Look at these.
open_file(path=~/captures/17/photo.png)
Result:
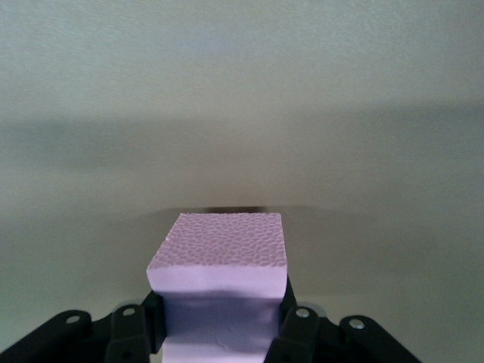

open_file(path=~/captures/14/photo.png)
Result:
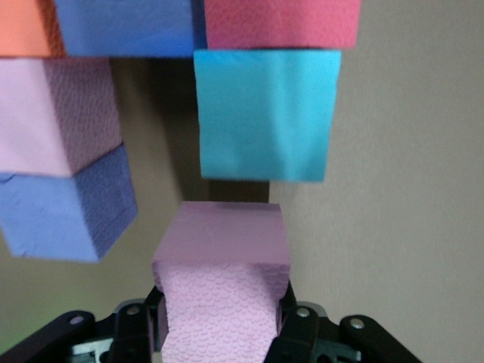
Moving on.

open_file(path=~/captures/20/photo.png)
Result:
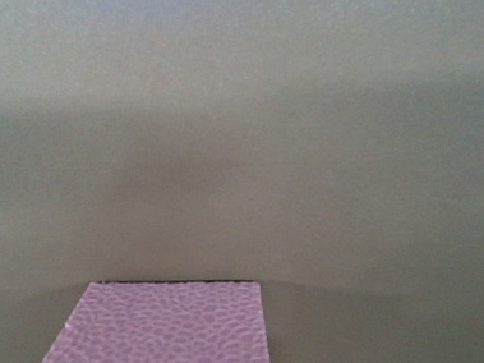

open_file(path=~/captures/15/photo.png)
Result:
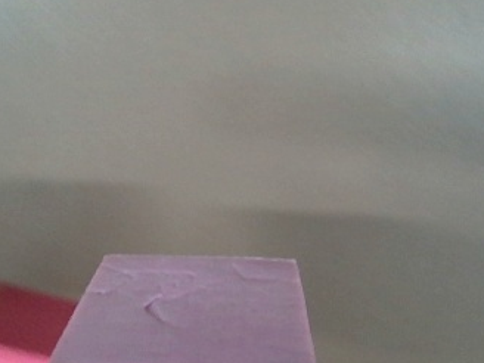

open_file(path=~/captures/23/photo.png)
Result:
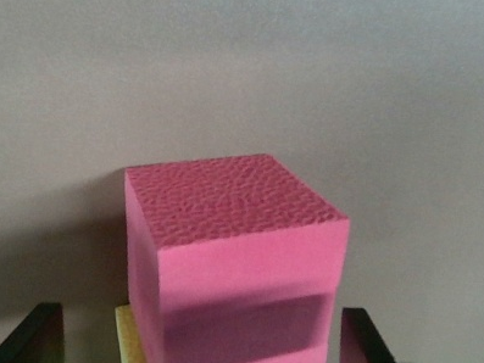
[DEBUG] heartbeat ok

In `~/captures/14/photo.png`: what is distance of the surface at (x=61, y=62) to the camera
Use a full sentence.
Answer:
Judging by eye, the surface at (x=61, y=62) is 5.6 inches from the camera.
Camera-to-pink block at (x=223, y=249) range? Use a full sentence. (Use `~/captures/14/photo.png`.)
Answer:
The pink block at (x=223, y=249) is at a depth of 5.2 inches.
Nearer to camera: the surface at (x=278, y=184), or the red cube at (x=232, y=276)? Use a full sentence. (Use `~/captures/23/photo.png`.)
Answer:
In the comparison between the surface at (x=278, y=184) and the red cube at (x=232, y=276), the closer to the camera is the red cube at (x=232, y=276).
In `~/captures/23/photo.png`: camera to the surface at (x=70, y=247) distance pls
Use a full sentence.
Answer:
The camera depth at the surface at (x=70, y=247) is 6.9 inches.
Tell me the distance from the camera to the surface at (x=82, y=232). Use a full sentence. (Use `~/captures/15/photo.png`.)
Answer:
The depth of the surface at (x=82, y=232) is 11.5 inches.
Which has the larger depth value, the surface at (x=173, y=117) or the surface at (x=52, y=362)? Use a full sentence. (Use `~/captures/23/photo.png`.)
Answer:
Of the surface at (x=173, y=117) and the surface at (x=52, y=362), the one sitting further away is the surface at (x=173, y=117).
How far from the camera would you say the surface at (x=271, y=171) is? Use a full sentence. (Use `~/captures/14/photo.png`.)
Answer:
Relative to the camera, the surface at (x=271, y=171) sits at a depth of 5.5 inches.
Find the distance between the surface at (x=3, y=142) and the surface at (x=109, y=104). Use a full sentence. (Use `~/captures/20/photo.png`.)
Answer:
The surface at (x=109, y=104) lies at a distance from the surface at (x=3, y=142) of about 1.5 inches.
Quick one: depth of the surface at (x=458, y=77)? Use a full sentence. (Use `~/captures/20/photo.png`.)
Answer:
The surface at (x=458, y=77) sits 6.1 inches from the camera.
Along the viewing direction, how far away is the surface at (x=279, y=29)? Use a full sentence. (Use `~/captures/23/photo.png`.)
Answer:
Seen from the camera, the surface at (x=279, y=29) lies at a depth of 6.8 inches.
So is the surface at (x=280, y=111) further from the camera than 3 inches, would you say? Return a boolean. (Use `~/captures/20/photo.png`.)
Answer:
True
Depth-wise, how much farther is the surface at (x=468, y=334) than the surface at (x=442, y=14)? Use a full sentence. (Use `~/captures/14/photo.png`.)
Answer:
The front-to-back separation from the surface at (x=442, y=14) back to the surface at (x=468, y=334) is 3.6 inches.
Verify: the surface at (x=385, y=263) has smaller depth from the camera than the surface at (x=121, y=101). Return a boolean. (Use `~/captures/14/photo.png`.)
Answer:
False
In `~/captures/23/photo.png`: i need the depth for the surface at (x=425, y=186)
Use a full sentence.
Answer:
The estimated depth of the surface at (x=425, y=186) from the camera is 9.1 inches.
